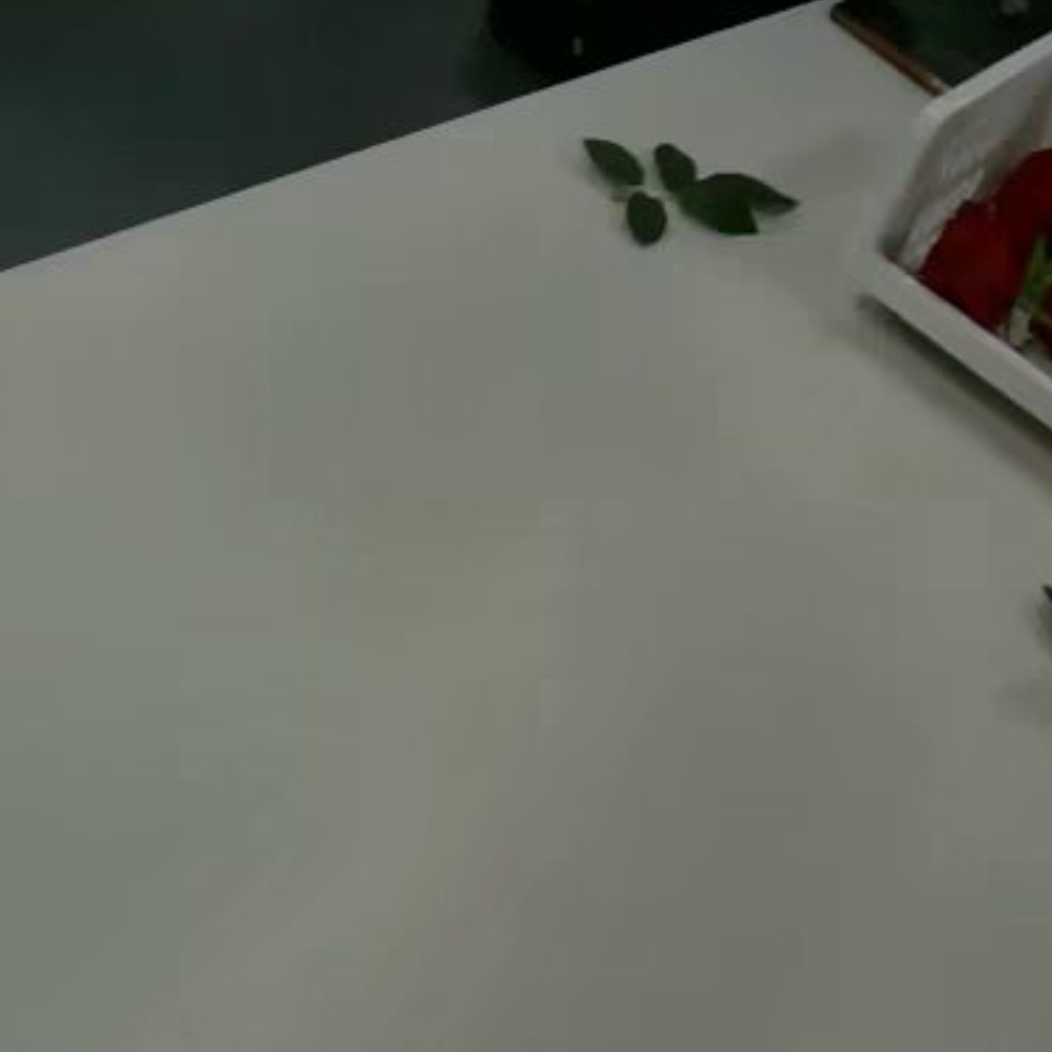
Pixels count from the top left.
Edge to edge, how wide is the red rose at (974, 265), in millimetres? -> ~59 mm.
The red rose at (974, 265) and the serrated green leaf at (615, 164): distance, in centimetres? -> ~23.7 cm.
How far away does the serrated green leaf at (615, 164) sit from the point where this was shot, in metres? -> ~0.705 m.
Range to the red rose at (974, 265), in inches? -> ~26.7 in.
